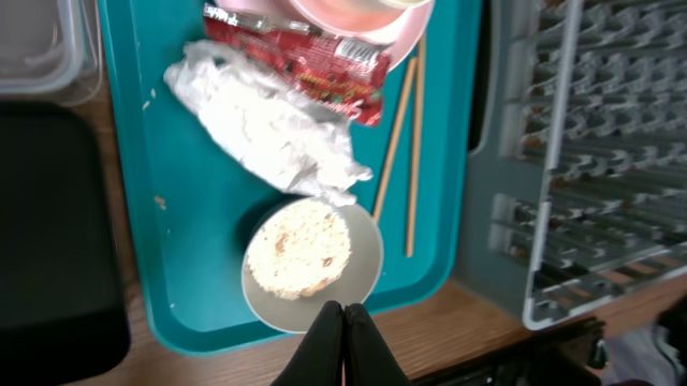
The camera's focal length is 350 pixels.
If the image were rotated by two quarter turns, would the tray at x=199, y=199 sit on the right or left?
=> right
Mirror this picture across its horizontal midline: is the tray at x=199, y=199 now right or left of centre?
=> left
